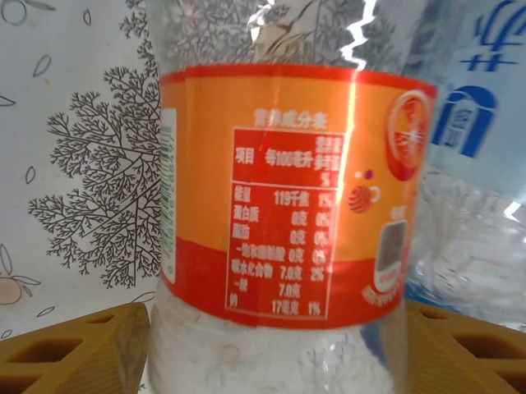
I need to know whether the orange-labelled bottle at <279, 197> is less than 4 cm from the hand's fingertips. Write 1 for yes and 0 for no. -> 0
